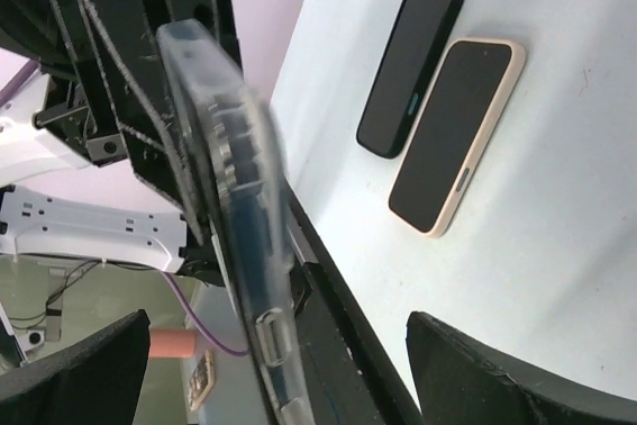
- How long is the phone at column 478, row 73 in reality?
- ~147 millimetres
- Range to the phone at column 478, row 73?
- ~322 millimetres
